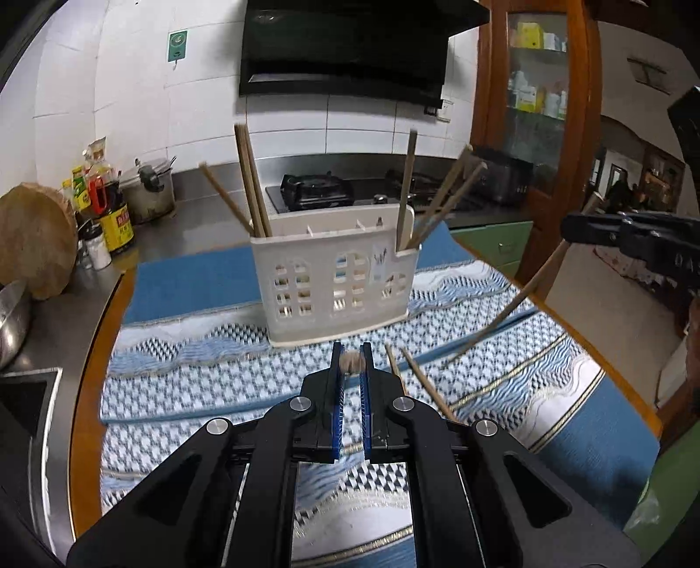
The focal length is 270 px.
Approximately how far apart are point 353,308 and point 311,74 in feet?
3.170

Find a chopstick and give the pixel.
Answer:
[351, 360]

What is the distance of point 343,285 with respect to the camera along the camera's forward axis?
11.62 inches

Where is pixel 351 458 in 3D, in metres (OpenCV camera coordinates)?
(-0.002, 0.163, 0.211)

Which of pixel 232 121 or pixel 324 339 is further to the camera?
pixel 232 121

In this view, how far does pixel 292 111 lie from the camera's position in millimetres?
895

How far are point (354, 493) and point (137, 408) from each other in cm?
25.2

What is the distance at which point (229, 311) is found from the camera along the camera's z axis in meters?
0.361

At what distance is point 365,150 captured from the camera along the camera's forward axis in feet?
3.655

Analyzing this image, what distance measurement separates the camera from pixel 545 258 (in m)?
1.080

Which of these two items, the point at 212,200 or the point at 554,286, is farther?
the point at 554,286

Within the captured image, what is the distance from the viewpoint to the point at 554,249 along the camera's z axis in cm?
103.1

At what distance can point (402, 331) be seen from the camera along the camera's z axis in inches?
13.81

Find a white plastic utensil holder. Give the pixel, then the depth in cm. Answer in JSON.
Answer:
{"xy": [337, 283], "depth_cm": 29.1}

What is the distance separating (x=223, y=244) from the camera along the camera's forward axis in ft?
1.916

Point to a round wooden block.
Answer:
(31,248)

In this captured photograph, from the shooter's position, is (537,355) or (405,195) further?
(537,355)

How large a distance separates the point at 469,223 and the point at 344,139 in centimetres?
63.2

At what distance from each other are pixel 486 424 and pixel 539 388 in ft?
0.982

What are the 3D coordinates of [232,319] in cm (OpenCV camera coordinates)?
(-16.9, 5.1, 34.9)
